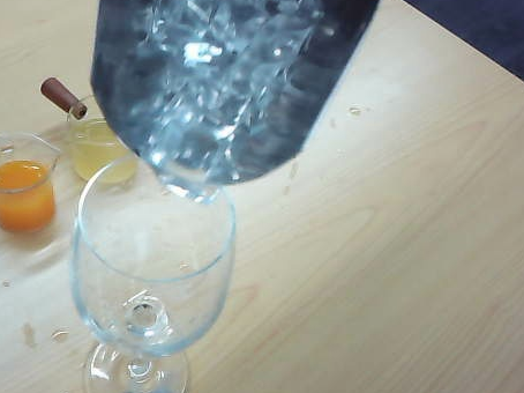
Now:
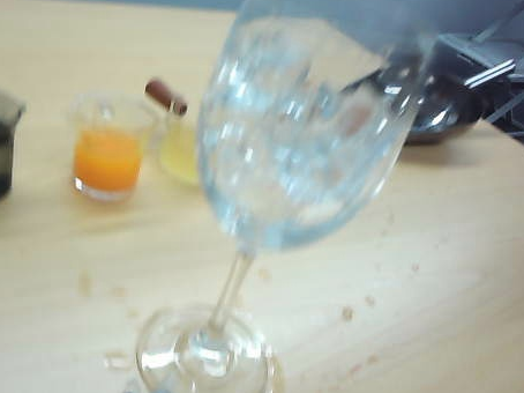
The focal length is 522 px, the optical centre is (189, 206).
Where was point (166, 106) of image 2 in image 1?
[65, 111]
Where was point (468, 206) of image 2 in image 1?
[366, 128]
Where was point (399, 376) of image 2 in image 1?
[295, 342]
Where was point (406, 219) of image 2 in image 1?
[308, 164]
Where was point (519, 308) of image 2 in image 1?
[402, 238]
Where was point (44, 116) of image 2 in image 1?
out of view
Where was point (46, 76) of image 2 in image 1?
out of view
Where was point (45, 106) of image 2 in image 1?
out of view
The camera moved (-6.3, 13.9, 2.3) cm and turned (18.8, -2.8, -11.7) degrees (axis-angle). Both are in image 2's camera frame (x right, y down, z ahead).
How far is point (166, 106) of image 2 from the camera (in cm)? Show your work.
Same point in image 1: (65, 111)
Lens distortion: small
Without the rotation = (65, 111) rotated by (-18.8, 2.8, 11.7) degrees = (97, 263)
Shift in y = 263 - 106 = 157 px
Pixels from centre = 263 - 206 = 57 px
Depth = (focal length * move down - pixels from centre * move ahead) / shift = (522 * 13.9 - 57 * 2.3) / 157 = (7255.8 - 131.1) / 157 = 7124.7 / 157 = 45.4 cm
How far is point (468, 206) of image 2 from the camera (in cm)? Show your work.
Same point in image 1: (366, 128)
Lens distortion: small
Without the rotation = (366, 128) rotated by (-18.8, 2.8, 11.7) degrees = (393, 342)
Shift in y = 342 - 206 = 136 px
Pixels from centre = 342 - 206 = 136 px
Depth = (focal length * move down - pixels from centre * move ahead) / shift = (522 * 13.9 - 136 * 2.3) / 136 = (7255.8 - 312.8) / 136 = 6943 / 136 = 51.1 cm
